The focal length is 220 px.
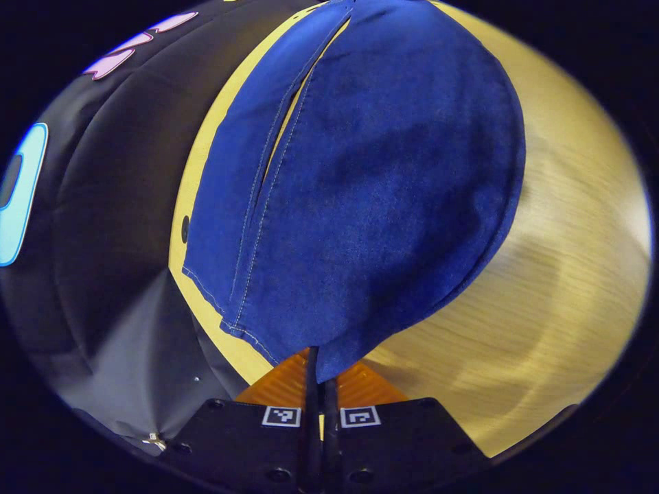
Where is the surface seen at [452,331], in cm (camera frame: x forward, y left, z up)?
(10.1, -7.0, -5.4)

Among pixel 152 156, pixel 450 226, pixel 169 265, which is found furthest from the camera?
pixel 169 265

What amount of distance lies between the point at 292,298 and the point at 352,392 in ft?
0.327

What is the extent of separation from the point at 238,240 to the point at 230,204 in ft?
0.176

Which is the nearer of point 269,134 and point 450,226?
point 450,226

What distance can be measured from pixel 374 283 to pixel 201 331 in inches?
23.10

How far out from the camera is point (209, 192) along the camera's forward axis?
0.891 ft

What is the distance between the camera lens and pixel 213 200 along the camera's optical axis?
0.263m

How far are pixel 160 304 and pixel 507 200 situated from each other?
74.6 centimetres

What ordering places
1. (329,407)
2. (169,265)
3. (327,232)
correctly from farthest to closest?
1. (169,265)
2. (327,232)
3. (329,407)

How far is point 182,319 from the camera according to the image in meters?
0.501

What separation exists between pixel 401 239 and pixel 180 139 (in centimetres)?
66.4

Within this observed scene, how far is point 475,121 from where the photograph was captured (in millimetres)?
83

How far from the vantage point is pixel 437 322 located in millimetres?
107

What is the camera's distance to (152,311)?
45.9 cm

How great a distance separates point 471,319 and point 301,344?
0.122m

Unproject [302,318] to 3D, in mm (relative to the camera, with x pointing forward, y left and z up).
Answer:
(158, 20, -62)

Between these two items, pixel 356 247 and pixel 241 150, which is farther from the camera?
pixel 241 150

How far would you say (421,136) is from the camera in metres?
0.104

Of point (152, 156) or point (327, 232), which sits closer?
point (327, 232)

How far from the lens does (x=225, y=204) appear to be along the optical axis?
9.47 inches

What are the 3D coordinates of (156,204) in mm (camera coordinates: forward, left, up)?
(470, 489, 141)

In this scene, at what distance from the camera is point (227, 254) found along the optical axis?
0.767 feet
